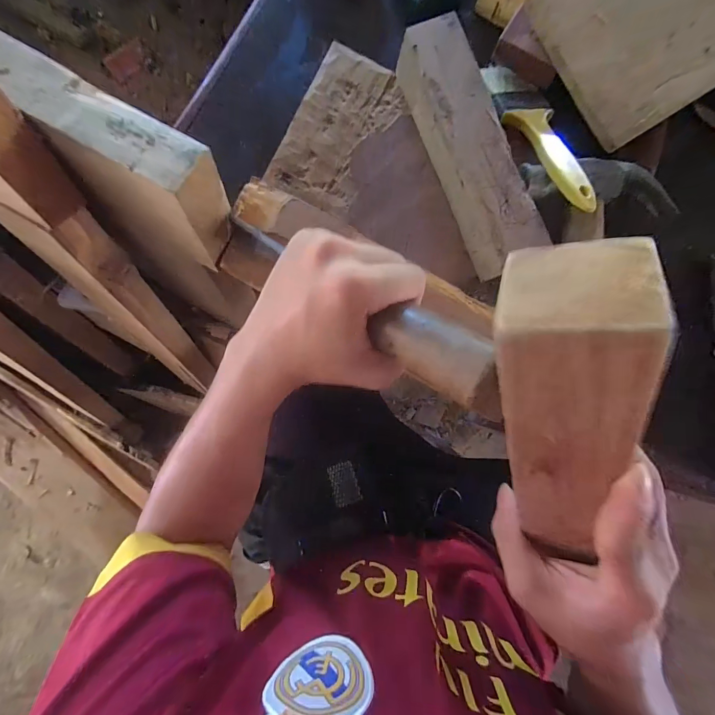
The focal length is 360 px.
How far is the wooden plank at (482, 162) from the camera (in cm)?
28.2
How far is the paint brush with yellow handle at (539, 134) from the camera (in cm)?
29.1
